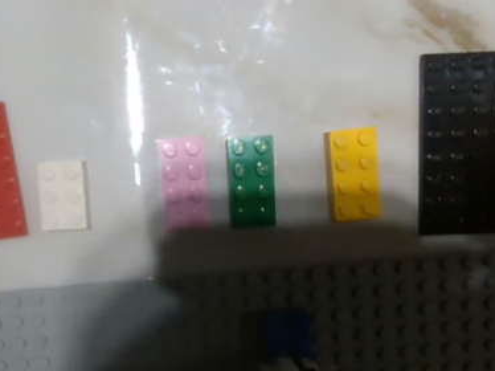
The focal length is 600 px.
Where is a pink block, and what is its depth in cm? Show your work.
Location: (180, 151)
Opposite edges: (180, 137), (189, 228)
Apparent size = √((189 − 180)² + (228 − 137)²) = 91 px
True size ≈ 3.2 cm
Depth = focal length × true size ÷ apparent size = 600 × 3.2 ÷ 91 = 21.1 cm
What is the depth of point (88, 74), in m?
0.211
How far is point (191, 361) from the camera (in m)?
0.222
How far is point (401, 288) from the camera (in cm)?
22.0
